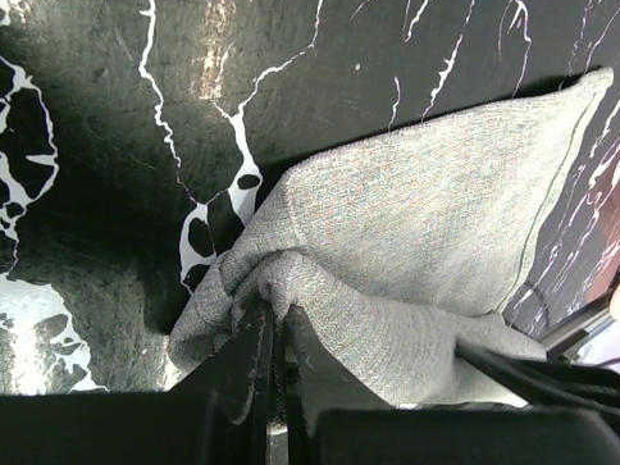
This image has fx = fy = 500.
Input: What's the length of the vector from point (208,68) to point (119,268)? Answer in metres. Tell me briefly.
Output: Estimated: 0.052 metres.
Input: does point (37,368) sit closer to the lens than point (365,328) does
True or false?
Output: True.
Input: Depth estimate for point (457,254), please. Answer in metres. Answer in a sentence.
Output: Its depth is about 0.242 metres.
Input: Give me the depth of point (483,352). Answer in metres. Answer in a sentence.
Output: It's about 0.218 metres away.
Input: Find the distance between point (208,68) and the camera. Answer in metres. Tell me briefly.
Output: 0.109 metres or so.
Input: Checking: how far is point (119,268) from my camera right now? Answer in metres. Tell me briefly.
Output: Looks like 0.121 metres.
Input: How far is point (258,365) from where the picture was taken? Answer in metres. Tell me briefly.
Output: About 0.095 metres.
